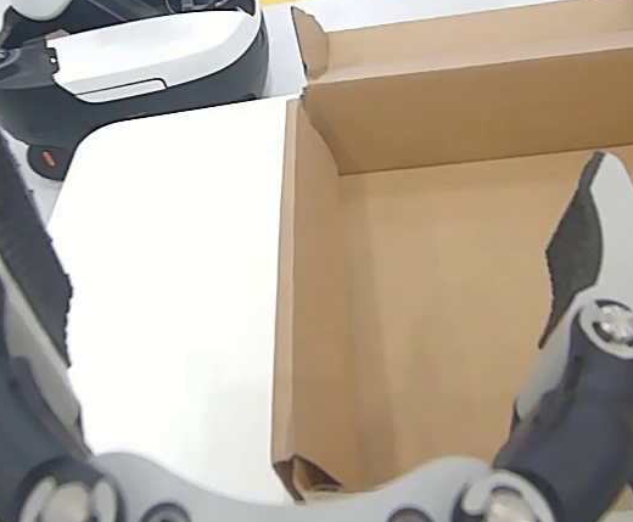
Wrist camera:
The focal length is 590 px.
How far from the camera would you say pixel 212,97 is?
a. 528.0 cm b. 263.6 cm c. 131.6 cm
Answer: c.
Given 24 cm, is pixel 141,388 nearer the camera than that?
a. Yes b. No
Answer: b.
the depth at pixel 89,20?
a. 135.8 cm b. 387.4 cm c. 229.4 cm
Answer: a.
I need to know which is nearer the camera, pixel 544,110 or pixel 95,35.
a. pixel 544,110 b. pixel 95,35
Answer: a.
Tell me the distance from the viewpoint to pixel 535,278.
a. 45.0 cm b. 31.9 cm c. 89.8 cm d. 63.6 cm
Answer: b.
